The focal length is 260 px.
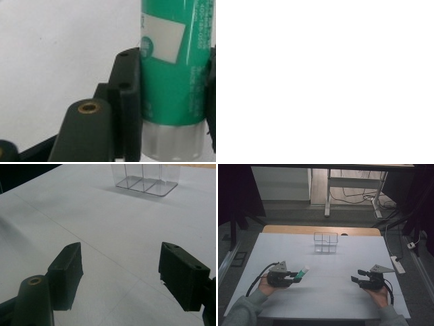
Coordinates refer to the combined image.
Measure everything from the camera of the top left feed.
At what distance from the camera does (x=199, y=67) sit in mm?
88

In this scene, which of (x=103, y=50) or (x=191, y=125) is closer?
(x=191, y=125)

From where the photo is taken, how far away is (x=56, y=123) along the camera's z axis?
0.617ft

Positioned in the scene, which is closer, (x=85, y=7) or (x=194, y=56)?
(x=194, y=56)

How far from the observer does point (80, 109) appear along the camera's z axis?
80 mm

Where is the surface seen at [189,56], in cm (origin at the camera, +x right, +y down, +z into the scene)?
(2.8, -0.9, 8.7)

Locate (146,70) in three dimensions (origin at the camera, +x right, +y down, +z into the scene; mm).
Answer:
(14, -4, 93)

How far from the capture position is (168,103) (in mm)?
91

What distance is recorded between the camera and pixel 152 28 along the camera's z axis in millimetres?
89

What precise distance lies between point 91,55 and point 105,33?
0.090 feet

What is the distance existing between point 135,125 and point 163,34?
0.107ft

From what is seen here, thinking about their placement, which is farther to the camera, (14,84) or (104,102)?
(14,84)

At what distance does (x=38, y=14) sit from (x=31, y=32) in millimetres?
23

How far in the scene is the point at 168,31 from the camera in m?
0.087

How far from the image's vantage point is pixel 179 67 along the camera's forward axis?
0.088 m

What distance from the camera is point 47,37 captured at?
0.236 m

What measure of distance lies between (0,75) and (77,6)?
0.313ft
